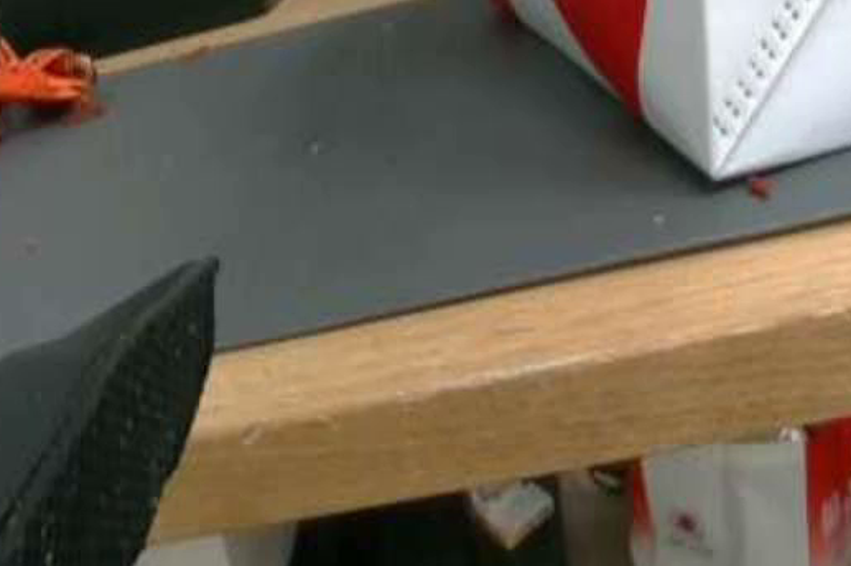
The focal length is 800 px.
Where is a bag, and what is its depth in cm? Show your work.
Location: (741, 528)
Edge pixels: (632, 521), (847, 562)
Size in pixels = √((847 − 632)² + (562 − 521)²) = 219 px
Actual size ≈ 25.6 cm
Distance from the camera = focal length × actual size / size in pixels = 800 × 25.6 / 219 = 93.5 cm
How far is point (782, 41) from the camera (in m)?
0.213
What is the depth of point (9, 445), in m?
0.079
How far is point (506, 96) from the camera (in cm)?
34.0
